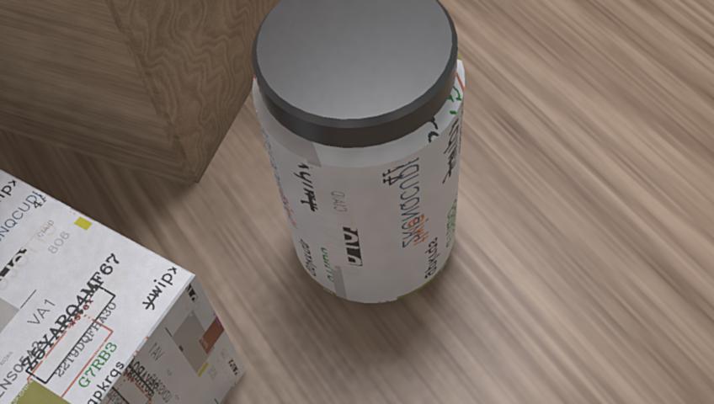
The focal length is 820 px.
[request] What's nearer the camera in this picture, the jar @ (x=364, y=138) or the point at (x=412, y=276)?
[reply] Pretty sure it's the jar @ (x=364, y=138).
[request] Distance of the point at (x=469, y=209) from the lens?
[reply] It's 392 millimetres away.
[request] I'd like the distance from the camera to the point at (x=65, y=351).
[reply] Close to 266 millimetres.
[request] Report the depth value at the point at (x=646, y=198).
[reply] 388 millimetres or so.
[request] Please report the distance between the lens and the point at (x=233, y=114).
[reply] Maybe 427 millimetres.
[request] Measure the straight-line distance from the point at (x=65, y=351) to the jar @ (x=364, y=138).
[reply] Somewhere around 119 millimetres.
[request] How far off is the point at (x=299, y=7) from whoever took this picture?
[reply] About 284 millimetres from the camera.
[request] Could you tell me how far apart the point at (x=646, y=198) and the point at (x=447, y=173) really are?
[reply] Close to 133 millimetres.
